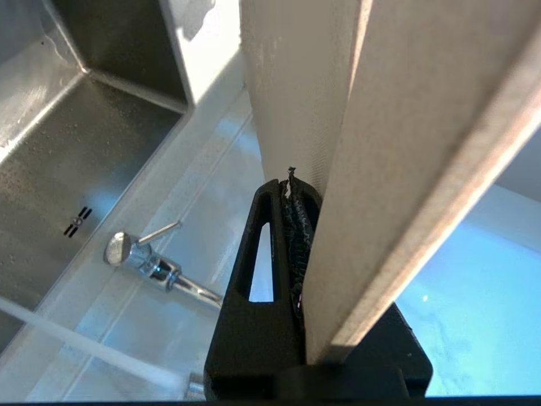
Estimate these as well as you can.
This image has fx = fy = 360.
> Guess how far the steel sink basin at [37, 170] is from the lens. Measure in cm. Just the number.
54.1
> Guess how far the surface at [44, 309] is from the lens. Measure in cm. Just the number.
46.0
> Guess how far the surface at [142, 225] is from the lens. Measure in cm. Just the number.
58.5
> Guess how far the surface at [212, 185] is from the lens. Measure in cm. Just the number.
66.1
